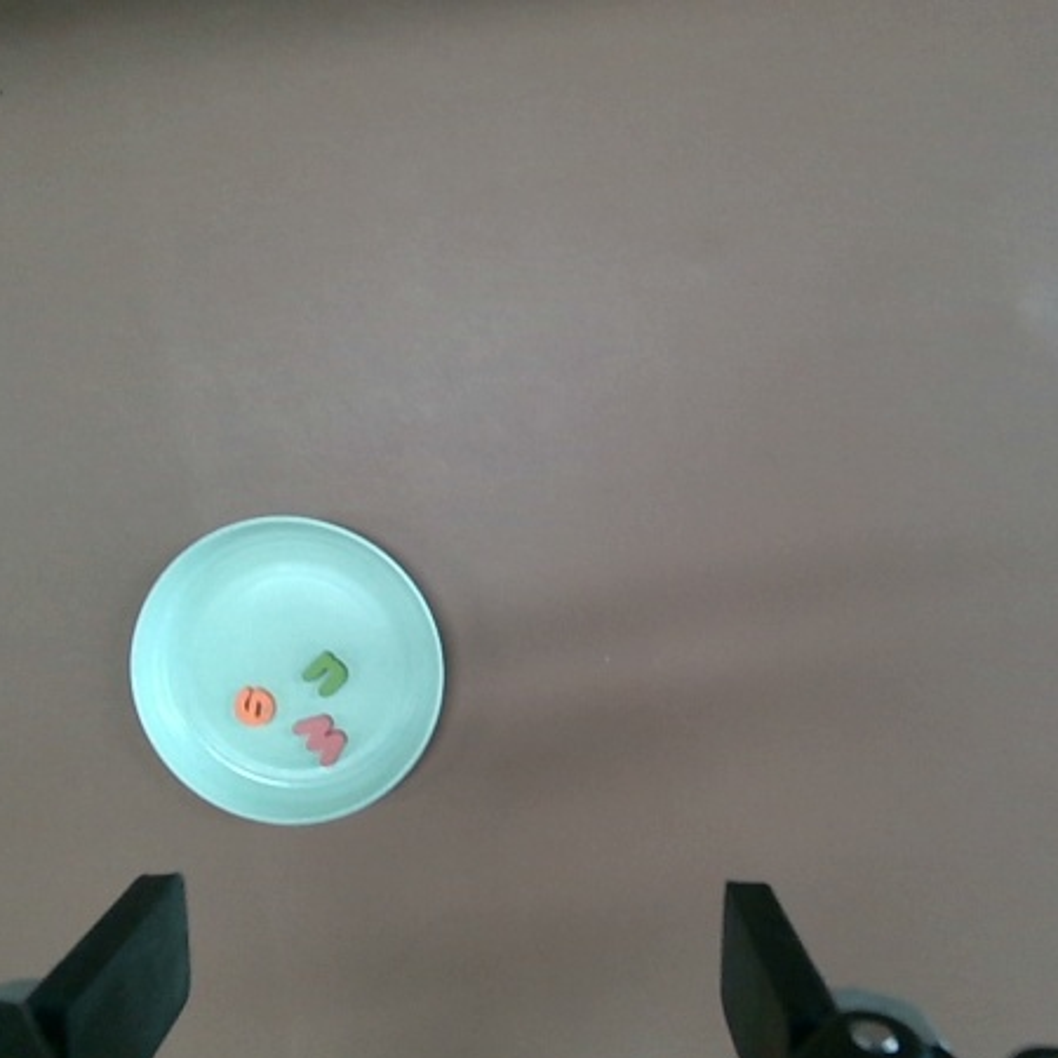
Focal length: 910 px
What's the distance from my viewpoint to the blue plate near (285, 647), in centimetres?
Looking through the camera, the blue plate near (285, 647) is about 59.5 cm away.
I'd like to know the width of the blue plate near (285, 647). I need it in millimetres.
The physical width of the blue plate near (285, 647) comes out to 198 mm.
